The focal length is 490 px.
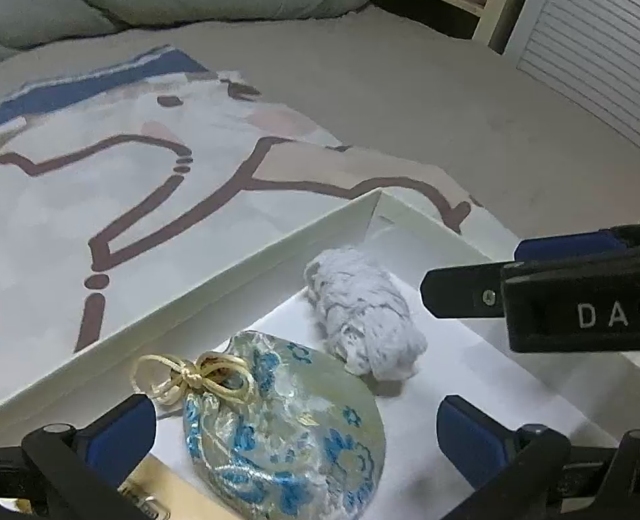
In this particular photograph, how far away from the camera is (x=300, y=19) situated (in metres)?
0.81

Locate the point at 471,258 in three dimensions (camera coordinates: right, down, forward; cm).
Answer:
(9.2, -0.1, 29.0)

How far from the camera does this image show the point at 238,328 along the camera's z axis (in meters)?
0.25

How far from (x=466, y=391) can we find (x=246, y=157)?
23.5 cm

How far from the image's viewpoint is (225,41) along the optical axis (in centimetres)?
62.3

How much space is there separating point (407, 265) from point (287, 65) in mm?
398

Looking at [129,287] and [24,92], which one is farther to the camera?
[24,92]

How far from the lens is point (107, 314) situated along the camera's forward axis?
0.24 meters

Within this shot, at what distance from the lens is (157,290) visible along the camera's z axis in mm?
261

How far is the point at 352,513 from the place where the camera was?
176mm

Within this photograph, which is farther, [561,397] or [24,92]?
[24,92]

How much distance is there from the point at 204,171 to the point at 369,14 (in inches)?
30.27

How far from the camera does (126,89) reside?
15.70 inches

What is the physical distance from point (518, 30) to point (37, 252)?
3.358ft

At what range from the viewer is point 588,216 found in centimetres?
52.9

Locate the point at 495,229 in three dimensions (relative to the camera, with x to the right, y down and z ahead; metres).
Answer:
(0.136, -0.025, 0.363)
